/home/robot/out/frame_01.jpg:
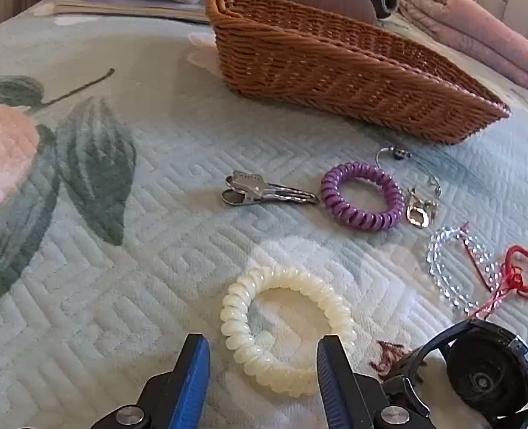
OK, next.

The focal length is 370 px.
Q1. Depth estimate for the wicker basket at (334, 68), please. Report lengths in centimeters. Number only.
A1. 24.5

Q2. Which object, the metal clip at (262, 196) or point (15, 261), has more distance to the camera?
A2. metal clip at (262, 196)

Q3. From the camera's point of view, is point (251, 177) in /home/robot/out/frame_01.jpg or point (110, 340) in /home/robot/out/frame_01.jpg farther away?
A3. point (251, 177) in /home/robot/out/frame_01.jpg

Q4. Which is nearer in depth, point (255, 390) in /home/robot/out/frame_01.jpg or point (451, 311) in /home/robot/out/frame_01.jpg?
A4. point (255, 390) in /home/robot/out/frame_01.jpg

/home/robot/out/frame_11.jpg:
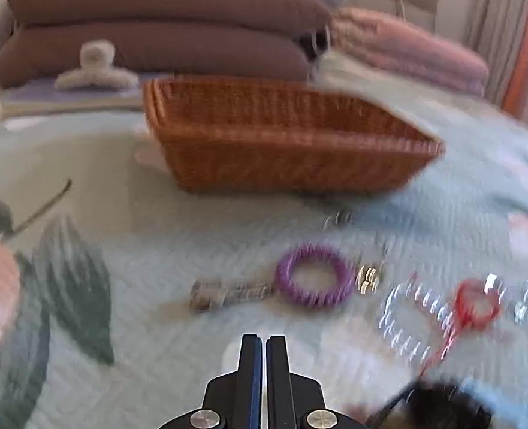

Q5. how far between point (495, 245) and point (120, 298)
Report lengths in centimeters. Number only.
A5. 35.2

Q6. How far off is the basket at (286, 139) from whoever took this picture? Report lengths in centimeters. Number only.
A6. 26.8

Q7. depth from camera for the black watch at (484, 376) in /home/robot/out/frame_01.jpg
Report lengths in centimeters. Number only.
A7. 12.3

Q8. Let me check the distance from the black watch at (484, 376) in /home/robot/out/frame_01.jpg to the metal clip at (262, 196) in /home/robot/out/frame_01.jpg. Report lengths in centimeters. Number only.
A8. 13.8

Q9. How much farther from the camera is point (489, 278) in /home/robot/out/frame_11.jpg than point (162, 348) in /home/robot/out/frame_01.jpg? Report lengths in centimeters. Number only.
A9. 15.7

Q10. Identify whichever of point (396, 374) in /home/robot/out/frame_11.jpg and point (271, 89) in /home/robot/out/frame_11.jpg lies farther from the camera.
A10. point (271, 89) in /home/robot/out/frame_11.jpg

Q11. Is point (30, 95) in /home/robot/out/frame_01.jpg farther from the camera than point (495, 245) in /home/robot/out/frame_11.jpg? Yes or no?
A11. no

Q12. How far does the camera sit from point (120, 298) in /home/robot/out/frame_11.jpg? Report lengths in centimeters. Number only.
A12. 20.2

